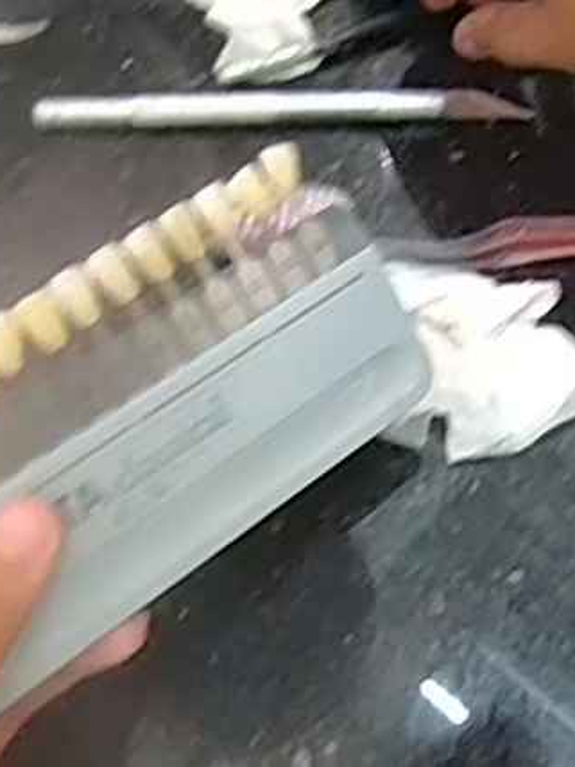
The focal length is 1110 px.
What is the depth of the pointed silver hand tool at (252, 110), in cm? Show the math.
Edge pixels: (30, 113), (509, 101)
True span across the line of sight ≈ 13.7 cm
Apparent span = √((509 - 30)² + (113 - 101)²) = 479 px
Distance from the camera = focal length × true span / apparent span = 1110 × 13.7 / 479 = 31.7 cm
